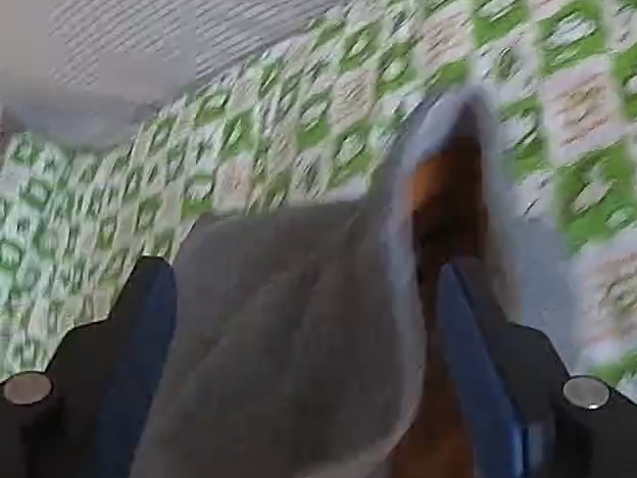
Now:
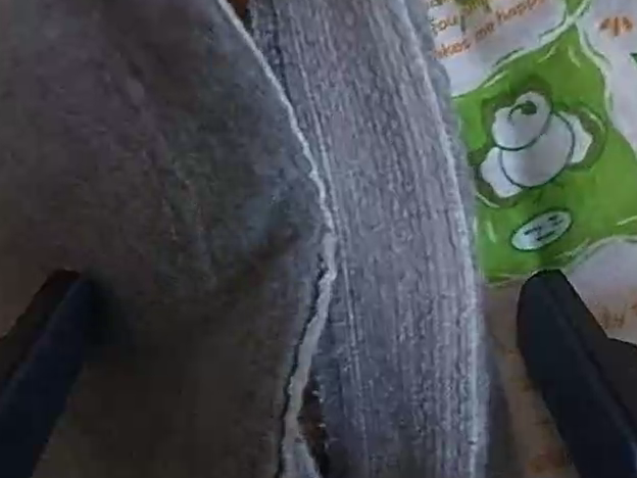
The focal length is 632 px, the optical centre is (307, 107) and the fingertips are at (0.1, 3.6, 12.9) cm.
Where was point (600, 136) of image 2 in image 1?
out of view
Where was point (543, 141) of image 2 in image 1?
out of view
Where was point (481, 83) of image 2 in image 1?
[616, 361]
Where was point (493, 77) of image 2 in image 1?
[624, 359]
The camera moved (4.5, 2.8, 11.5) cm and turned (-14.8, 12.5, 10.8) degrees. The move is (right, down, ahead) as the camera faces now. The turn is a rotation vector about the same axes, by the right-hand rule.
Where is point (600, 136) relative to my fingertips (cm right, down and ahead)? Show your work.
Same point in image 1: out of view, so can't triangulate
Depth by eye ≈ 13.7 cm
Right of the camera ≈ 6.9 cm
Down from the camera ≈ 0.7 cm
From the fingertips = (right, down, depth) − fingertips = (6.9, 0.7, 13.7) − (0.1, 3.6, 12.9) = (6.8, -2.9, 0.8) cm
Between the fingers? no
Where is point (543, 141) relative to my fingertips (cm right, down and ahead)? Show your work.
Same point in image 1: out of view, so can't triangulate
Depth by eye ≈ 14.7 cm
Right of the camera ≈ 5.8 cm
Down from the camera ≈ 0.8 cm
From the fingertips = (right, down, depth) − fingertips = (5.8, 0.8, 14.7) − (0.1, 3.6, 12.9) = (5.7, -2.8, 1.8) cm
Between the fingers? no
